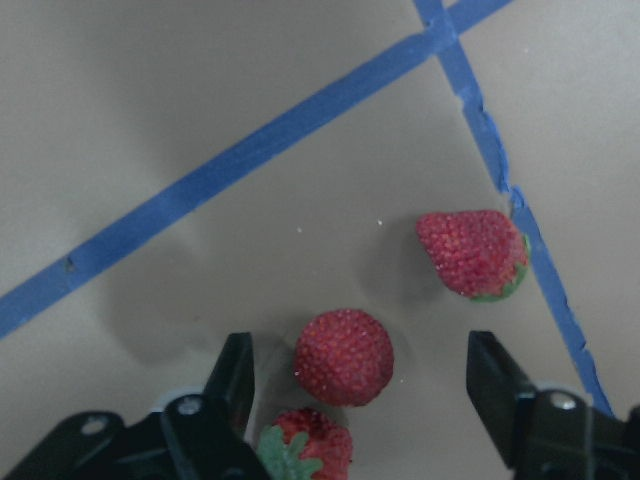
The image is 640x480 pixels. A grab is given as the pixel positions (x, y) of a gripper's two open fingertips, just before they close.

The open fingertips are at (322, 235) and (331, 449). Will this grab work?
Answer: Yes

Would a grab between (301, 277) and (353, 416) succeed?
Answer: Yes

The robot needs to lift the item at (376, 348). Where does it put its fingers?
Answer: [[269, 399], [395, 296]]

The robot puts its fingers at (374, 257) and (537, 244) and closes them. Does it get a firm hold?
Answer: Yes

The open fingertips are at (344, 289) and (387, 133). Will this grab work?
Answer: No

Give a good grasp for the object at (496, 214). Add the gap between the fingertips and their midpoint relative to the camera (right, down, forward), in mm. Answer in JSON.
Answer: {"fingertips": [[434, 317], [489, 179]], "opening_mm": 53, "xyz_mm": [48, 4, 167]}

